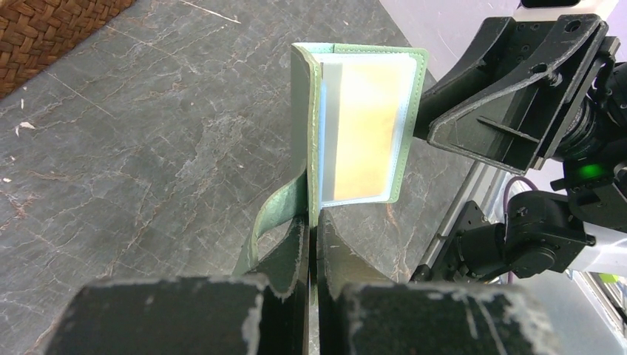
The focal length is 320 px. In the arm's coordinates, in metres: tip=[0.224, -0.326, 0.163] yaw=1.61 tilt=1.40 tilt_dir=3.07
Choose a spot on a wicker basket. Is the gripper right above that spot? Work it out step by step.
Wicker basket: at (46, 26)
Going straight down, the gripper lands at: (217, 274)
Error right in the image: about -0.153 m
Error up in the image: about 0.139 m
Image right, in the arm's axes = (cos(yaw), sin(yaw)) = (cos(1.61), sin(1.61)) = (-0.039, 0.999)
Image up, in the arm's axes = (-sin(yaw), cos(yaw)) = (-0.999, -0.039)
Move = error right * image right + error up * image up = -0.153 * (-0.039, 0.999) + 0.139 * (-0.999, -0.039) = (-0.133, -0.158) m
New position = tip + move = (0.224, -0.326) + (-0.133, -0.158) = (0.091, -0.484) m
Length of the move = sqrt((-0.133)^2 + (-0.158)^2) = 0.207 m
Lined up (within 0.02 m)? 0.207 >= 0.02, so no
